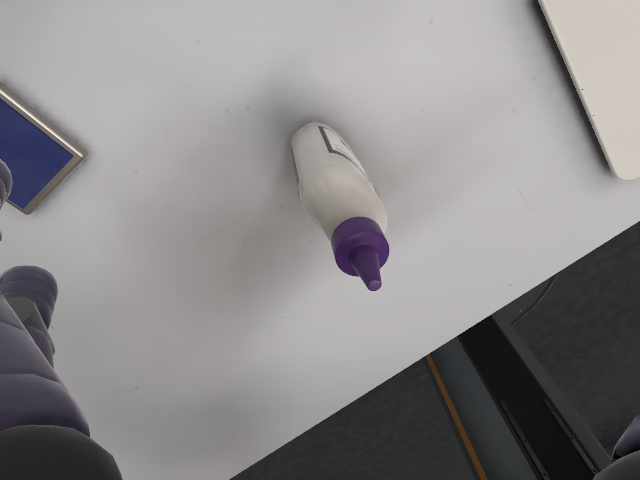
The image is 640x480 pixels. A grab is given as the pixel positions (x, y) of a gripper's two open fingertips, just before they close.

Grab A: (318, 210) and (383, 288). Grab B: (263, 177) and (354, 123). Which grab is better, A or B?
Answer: A

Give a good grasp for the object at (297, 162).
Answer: [[288, 246], [428, 254]]

